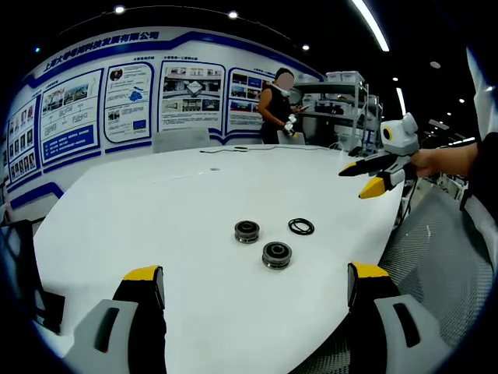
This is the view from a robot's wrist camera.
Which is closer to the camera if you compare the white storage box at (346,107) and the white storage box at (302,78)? the white storage box at (346,107)
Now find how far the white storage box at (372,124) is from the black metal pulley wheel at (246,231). 3717mm
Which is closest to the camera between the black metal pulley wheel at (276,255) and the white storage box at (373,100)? the black metal pulley wheel
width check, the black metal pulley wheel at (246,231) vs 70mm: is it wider no
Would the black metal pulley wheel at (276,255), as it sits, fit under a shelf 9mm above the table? no
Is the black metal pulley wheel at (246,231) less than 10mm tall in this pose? no
